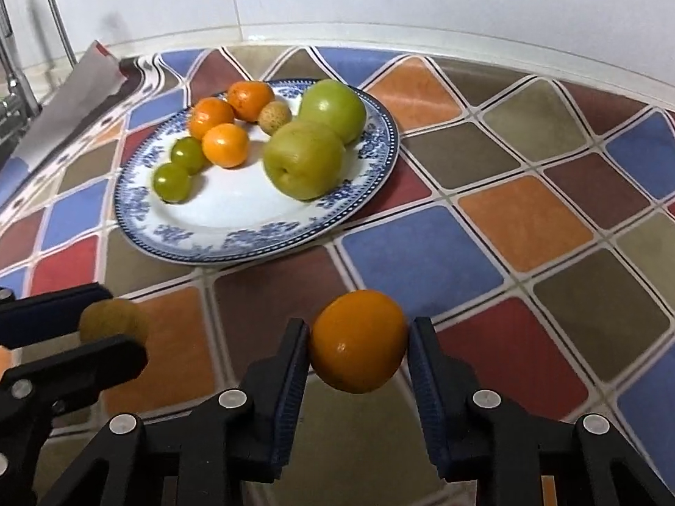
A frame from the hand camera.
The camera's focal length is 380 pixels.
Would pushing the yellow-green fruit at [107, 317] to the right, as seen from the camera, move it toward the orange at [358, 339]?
yes
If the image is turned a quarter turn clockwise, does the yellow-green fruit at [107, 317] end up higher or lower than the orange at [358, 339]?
higher
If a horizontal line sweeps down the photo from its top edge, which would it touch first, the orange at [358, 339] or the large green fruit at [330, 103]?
the large green fruit
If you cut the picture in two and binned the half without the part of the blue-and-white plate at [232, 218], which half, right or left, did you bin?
right
